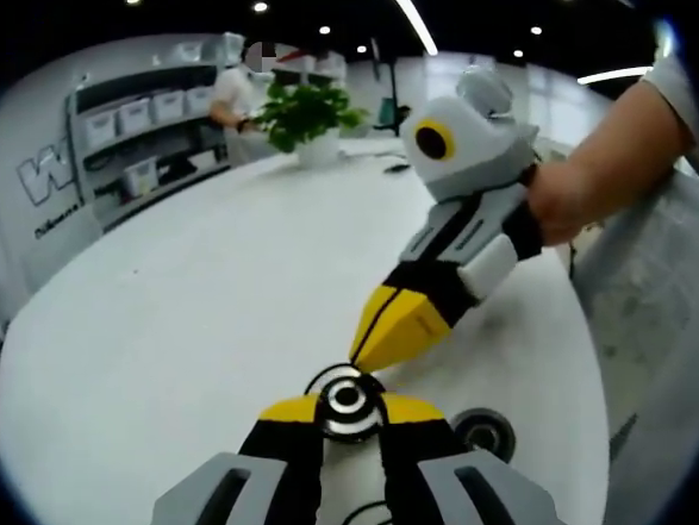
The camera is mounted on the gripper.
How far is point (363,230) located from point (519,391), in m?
0.264m
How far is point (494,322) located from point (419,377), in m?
0.085m
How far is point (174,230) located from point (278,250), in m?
0.325m
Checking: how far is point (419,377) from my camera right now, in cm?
14.6cm
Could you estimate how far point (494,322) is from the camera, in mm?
179mm
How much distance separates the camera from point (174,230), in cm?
44.9cm
